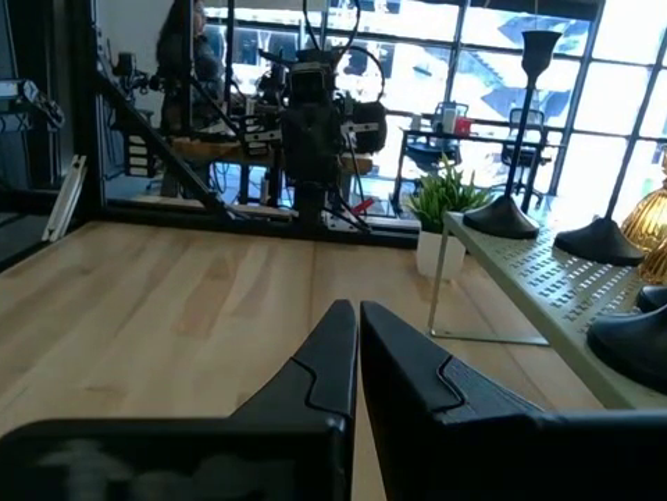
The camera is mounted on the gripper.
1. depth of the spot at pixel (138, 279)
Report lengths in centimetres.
55.9 centimetres from the camera.
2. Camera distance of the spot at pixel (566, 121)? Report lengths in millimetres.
3586 millimetres from the camera.
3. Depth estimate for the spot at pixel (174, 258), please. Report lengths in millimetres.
It's 635 millimetres away.
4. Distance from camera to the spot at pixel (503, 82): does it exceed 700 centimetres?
nope
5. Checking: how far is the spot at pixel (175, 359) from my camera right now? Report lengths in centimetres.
It's about 41.0 centimetres away.
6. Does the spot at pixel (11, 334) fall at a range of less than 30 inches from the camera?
yep
